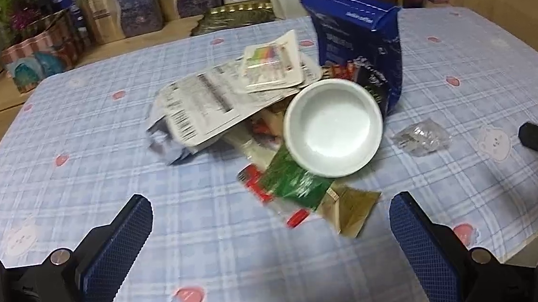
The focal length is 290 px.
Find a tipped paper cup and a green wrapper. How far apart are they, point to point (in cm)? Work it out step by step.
Tipped paper cup: pixel (332, 128), depth ≈ 27.6 cm
Green wrapper: pixel (294, 180), depth ≈ 25.4 cm
Gap across the image ≈ 5.9 cm
Depth gap = 27.6 − 25.4 = 2.2 cm
Total distance = √(gap across the image² + depth gap²) = √(5.9² + 2.2²) = 6.3 cm
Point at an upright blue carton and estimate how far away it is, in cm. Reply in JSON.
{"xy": [358, 42], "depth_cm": 31.5}
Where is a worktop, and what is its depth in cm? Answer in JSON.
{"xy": [90, 137], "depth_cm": 38.5}
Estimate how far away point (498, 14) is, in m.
0.670
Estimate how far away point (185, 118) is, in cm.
27.7
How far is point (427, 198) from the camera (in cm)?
25.6
